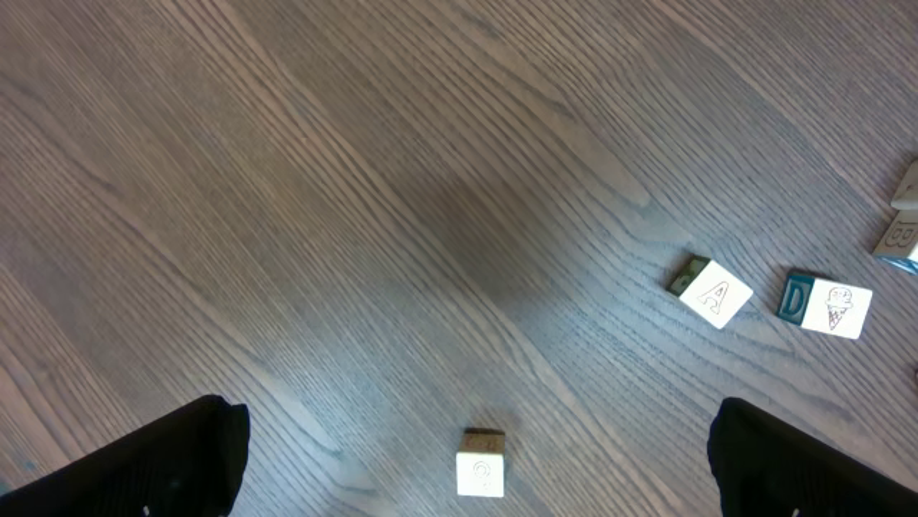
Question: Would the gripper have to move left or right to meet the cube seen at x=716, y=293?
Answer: Easy: right.

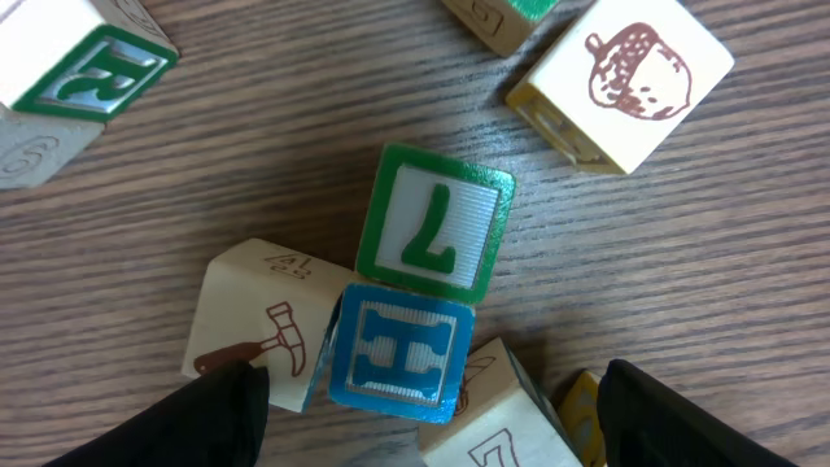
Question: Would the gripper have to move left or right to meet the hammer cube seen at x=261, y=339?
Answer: Easy: left.

